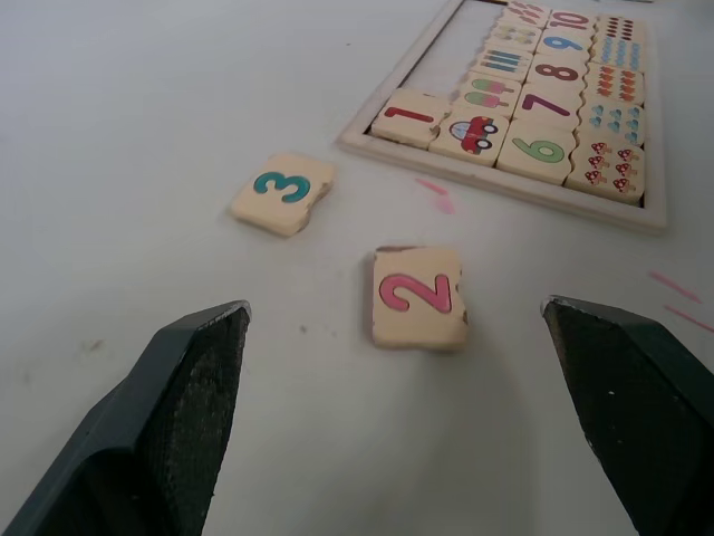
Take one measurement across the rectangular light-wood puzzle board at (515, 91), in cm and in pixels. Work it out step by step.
Physical size ~ 12.8 cm
Endpoints: (400, 61), (661, 131)
Size in pixels = sqrt((661 - 400)**2 + (131 - 61)**2) = 270 px
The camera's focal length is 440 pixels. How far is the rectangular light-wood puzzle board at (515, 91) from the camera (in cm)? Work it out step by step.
Depth = focal length * physical size / size in pixels = 440 * 12.8 / 270 = 20.9 cm
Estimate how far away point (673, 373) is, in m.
0.063
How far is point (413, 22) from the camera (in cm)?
26.4
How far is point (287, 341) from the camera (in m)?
0.122
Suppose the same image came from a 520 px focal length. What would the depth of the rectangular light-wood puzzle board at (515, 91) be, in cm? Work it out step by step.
Depth = focal length * physical size / size in pixels = 520 * 12.8 / 270 = 24.7 cm
